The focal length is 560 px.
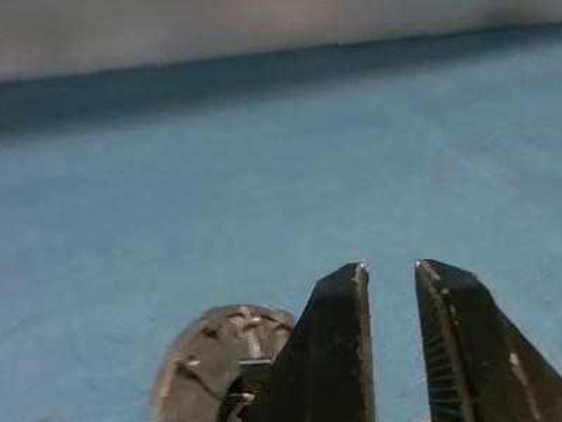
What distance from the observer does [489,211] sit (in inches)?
13.78

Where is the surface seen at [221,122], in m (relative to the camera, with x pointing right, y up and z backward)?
(-0.046, 0.070, -0.448)

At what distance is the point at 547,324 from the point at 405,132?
0.21 metres

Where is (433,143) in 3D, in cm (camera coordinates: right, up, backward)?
(11.8, 5.2, -42.2)

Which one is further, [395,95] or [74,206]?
[395,95]

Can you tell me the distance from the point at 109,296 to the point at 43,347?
0.04m

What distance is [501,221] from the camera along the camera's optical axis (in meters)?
0.34

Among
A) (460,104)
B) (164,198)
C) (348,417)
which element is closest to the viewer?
(348,417)

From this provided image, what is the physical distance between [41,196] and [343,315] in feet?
1.10

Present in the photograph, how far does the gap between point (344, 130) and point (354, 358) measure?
377mm

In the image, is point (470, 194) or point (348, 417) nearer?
point (348, 417)

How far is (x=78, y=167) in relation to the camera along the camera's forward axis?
0.40 metres

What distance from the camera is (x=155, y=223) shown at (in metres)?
0.35

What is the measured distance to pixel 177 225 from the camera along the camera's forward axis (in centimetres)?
34.5

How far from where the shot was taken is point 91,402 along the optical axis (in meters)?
0.25

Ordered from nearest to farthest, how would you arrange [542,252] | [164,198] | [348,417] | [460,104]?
[348,417] → [542,252] → [164,198] → [460,104]

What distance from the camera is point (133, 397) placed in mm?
254

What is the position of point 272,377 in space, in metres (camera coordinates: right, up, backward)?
(-0.001, -0.021, -0.073)

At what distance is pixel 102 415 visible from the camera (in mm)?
247

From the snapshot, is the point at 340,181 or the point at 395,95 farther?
the point at 395,95

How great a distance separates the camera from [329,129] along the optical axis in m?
0.44

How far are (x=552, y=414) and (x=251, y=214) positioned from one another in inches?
11.60

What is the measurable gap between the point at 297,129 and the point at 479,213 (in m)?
0.16
